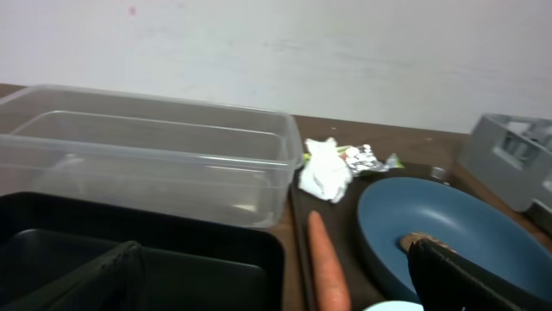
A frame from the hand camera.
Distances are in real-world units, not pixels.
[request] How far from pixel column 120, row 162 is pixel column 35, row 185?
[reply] Best guess: 3.8 in.
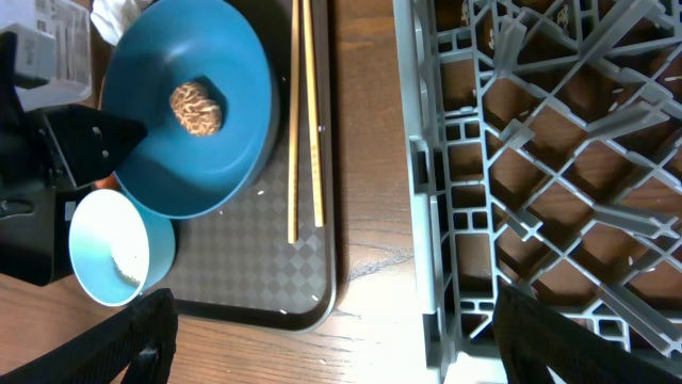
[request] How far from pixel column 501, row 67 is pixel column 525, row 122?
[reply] Best guess: 1.6 in.
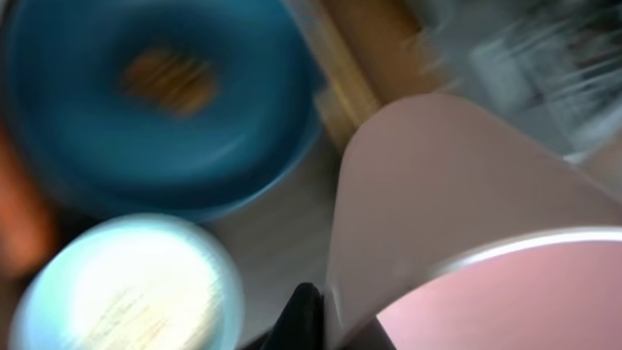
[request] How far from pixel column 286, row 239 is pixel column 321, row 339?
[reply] Best guess: 10.0 in.
